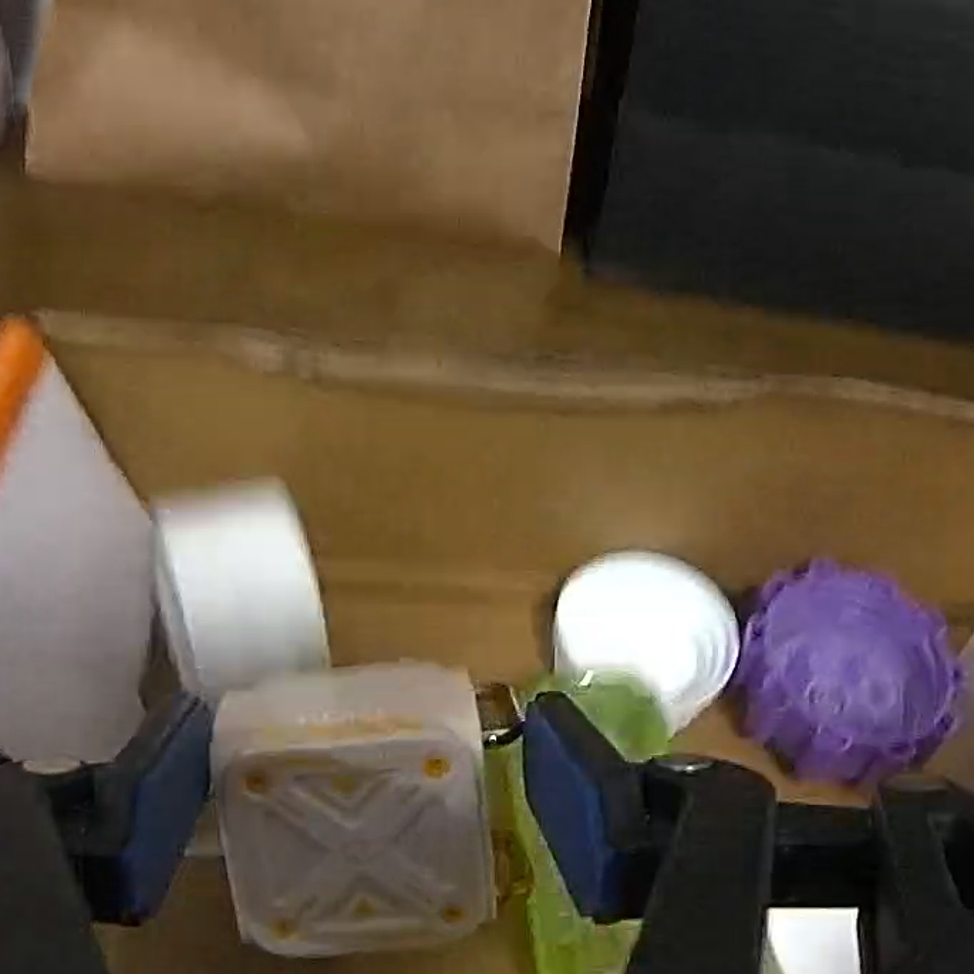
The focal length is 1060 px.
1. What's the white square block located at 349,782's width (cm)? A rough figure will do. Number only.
3
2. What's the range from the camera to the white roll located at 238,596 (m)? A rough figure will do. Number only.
0.19
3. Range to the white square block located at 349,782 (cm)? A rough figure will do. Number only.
13
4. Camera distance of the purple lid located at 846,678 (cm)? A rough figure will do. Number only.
21
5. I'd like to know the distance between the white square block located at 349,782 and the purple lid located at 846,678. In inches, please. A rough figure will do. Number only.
5
